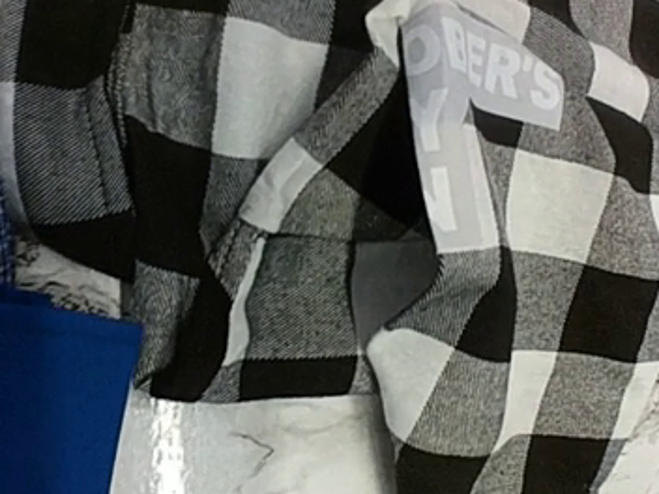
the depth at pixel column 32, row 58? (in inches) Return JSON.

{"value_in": 6.0}

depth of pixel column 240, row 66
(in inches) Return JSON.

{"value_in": 6.7}

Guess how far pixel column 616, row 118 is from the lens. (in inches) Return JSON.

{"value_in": 8.6}

